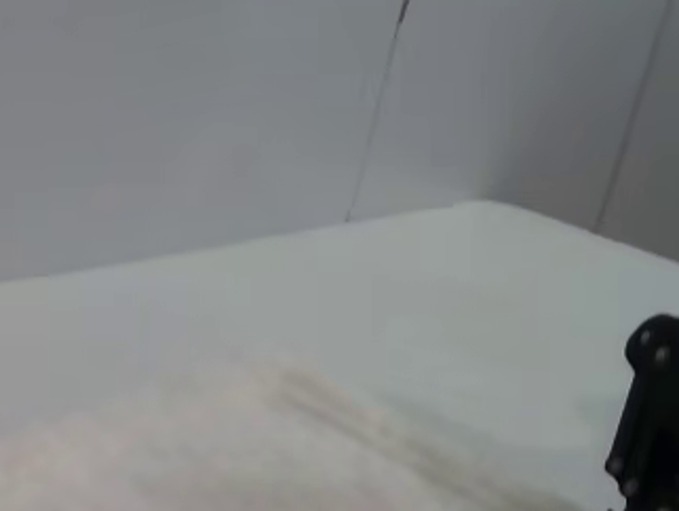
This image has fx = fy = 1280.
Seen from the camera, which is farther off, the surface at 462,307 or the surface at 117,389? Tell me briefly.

My answer is the surface at 462,307.

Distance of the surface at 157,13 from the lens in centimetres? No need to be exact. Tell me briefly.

About 55 centimeters from the camera.

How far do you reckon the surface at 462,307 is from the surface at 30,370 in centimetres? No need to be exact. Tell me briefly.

I'd say 26 centimeters.

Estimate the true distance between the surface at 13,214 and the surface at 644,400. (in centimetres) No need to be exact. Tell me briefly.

Estimated: 27 centimeters.

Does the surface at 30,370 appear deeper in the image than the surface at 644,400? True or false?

true

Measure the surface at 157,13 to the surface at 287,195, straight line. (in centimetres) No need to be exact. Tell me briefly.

About 16 centimeters, straight-line.

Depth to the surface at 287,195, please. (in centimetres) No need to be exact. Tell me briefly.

Roughly 69 centimeters.

